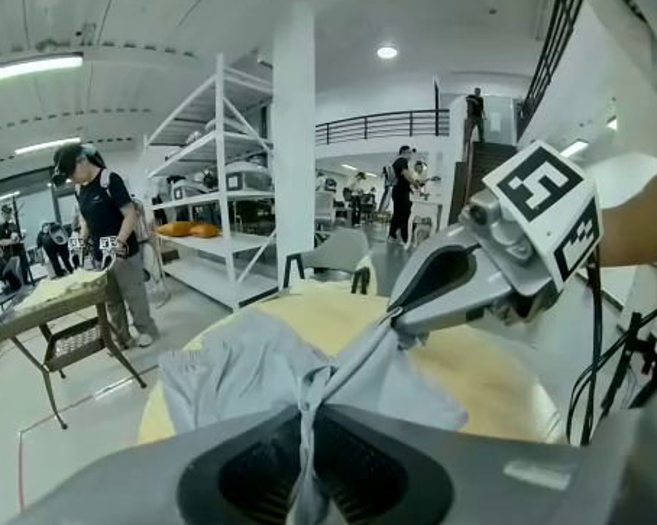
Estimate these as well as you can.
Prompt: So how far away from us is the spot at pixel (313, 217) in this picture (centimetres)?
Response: 183.0 centimetres.

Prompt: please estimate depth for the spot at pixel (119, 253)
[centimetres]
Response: It's about 93.5 centimetres away.

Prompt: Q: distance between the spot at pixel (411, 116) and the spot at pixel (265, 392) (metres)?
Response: 7.633 metres

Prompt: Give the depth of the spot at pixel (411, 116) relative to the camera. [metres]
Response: Roughly 5.859 metres from the viewpoint.

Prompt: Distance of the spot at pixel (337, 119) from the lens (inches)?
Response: I'd say 274.3 inches.

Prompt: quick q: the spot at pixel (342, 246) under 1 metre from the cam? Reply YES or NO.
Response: NO

